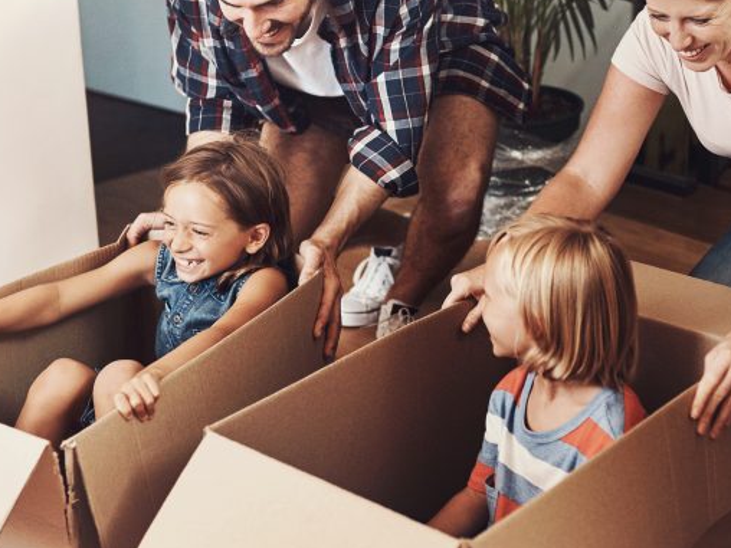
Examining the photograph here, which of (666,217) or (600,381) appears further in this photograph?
(666,217)

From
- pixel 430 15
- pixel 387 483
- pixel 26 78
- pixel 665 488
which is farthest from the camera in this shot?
pixel 26 78

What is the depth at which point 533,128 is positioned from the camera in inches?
127

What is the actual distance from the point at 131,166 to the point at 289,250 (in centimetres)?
177

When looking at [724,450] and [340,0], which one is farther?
[340,0]

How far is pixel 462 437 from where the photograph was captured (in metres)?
1.98

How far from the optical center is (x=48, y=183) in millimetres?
2739

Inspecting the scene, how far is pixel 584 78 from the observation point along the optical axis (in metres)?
3.64

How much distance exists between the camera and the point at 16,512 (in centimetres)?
168

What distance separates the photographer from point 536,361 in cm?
165

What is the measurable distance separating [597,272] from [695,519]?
291mm

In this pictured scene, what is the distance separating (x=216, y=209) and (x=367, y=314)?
1.42 ft

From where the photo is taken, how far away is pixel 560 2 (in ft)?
10.3

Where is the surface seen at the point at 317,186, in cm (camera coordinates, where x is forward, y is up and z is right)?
(238, 14, -8)

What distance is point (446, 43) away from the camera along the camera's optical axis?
2.34 metres

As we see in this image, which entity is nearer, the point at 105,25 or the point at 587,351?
the point at 587,351

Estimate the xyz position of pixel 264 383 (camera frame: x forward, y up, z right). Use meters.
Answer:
(1.81, -0.14, -0.13)

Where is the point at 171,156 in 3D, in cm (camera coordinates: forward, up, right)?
(378, 31, -50)

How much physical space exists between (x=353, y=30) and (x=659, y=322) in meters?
0.67

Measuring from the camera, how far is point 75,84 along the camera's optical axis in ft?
8.91

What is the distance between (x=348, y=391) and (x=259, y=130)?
0.80 metres

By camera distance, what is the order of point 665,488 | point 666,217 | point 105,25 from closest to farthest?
point 665,488 < point 666,217 < point 105,25

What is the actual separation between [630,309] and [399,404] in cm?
32
